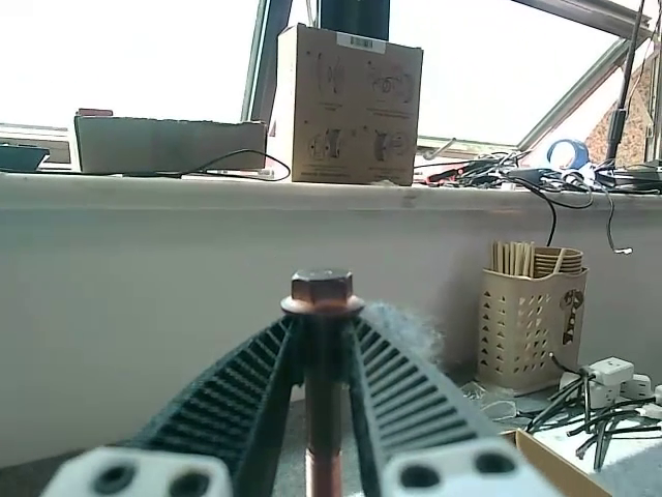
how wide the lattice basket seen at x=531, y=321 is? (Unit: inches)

I'd say 5.7 in.

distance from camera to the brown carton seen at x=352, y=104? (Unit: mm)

Close to 598 mm.

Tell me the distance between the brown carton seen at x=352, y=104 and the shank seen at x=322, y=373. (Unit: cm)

I'd say 52.8 cm.

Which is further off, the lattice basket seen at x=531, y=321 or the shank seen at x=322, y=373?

Farther: the lattice basket

